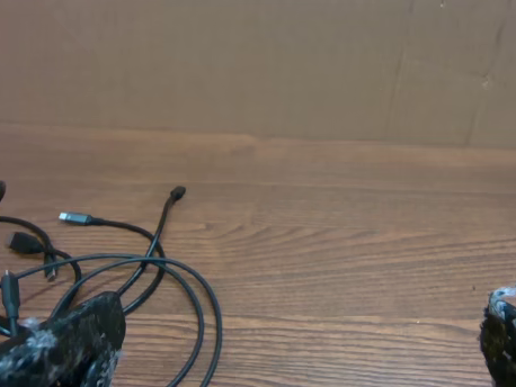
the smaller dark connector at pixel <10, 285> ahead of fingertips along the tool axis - 12.5cm
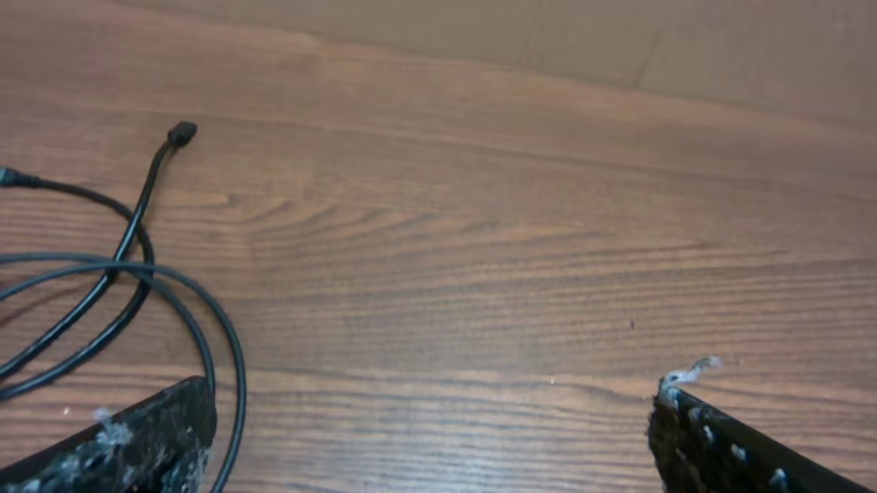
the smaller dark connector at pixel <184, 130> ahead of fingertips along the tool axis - 24.8cm
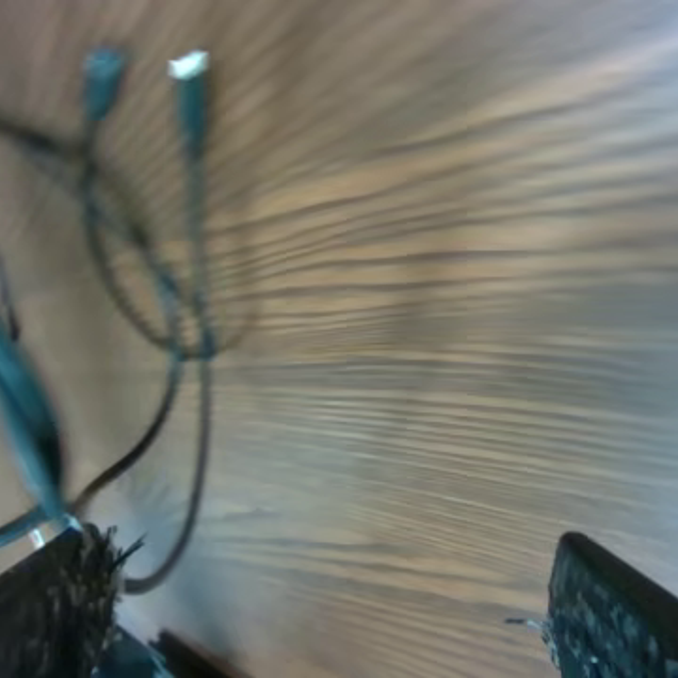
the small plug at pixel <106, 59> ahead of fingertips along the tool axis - 24.5cm
